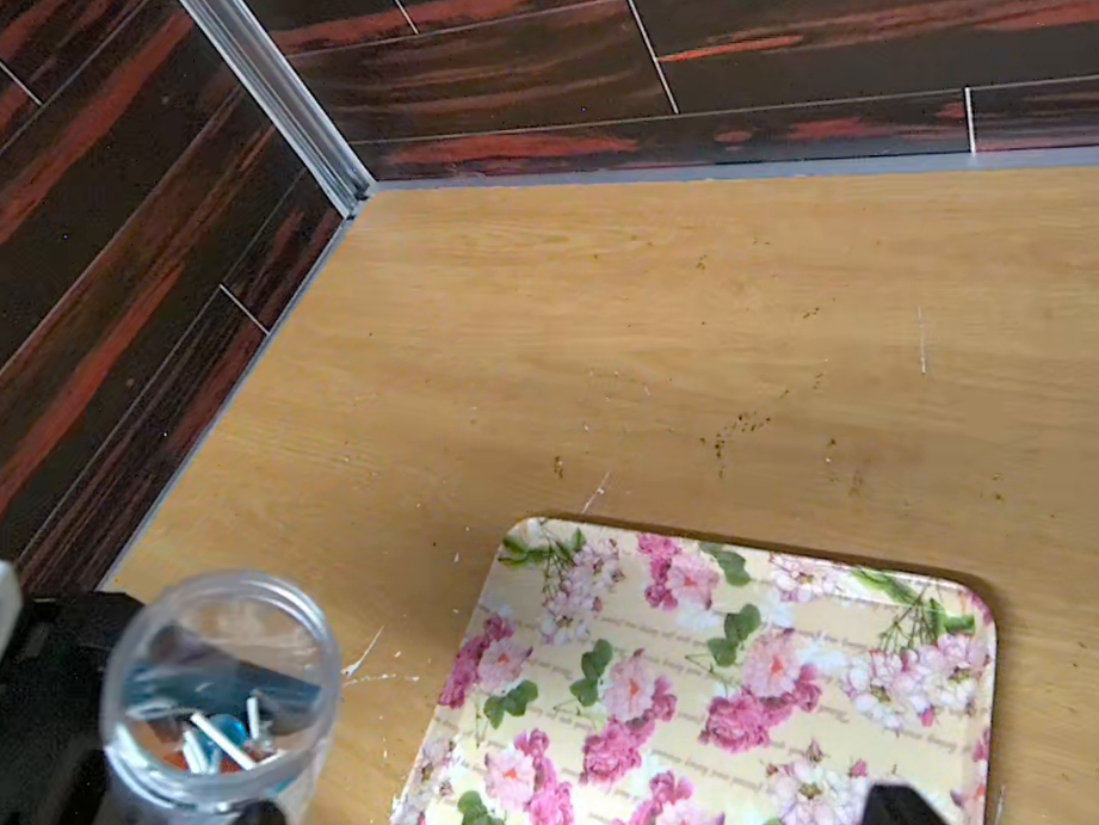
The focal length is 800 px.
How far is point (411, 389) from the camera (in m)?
0.69
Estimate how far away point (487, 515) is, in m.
0.57
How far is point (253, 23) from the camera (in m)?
0.82
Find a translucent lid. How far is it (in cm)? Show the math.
Pixel: (223, 663)
Edges: (104, 686), (339, 692)
Size in pixels = sqrt((339 - 104)^2 + (692 - 686)^2) = 235 px
True size: about 5.3 cm
Distance from the camera = focal length * true size / size in pixels = 800 * 5.3 / 235 = 18.0 cm
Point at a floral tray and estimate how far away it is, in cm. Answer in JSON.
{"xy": [684, 697], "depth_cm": 43.2}
